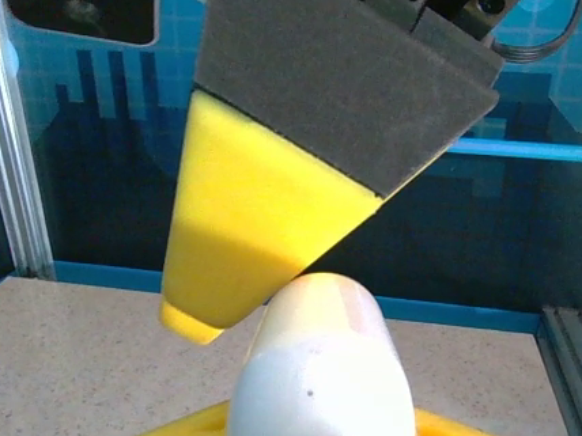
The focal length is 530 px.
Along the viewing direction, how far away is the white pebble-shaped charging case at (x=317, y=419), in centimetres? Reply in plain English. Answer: The z-distance from the camera to the white pebble-shaped charging case at (x=317, y=419) is 4.8 centimetres.
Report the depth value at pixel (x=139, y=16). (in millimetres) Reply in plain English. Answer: Looking through the camera, pixel (x=139, y=16) is about 156 millimetres away.
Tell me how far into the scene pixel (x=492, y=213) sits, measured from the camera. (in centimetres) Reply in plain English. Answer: From where the picture was taken, pixel (x=492, y=213) is about 63.3 centimetres away.
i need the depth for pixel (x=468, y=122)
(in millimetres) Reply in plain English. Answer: The distance from the camera to pixel (x=468, y=122) is 92 millimetres.
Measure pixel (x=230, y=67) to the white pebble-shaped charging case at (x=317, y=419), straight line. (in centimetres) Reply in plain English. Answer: The distance of pixel (x=230, y=67) from the white pebble-shaped charging case at (x=317, y=419) is about 5.7 centimetres.
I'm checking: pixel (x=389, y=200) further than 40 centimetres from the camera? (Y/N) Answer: Y
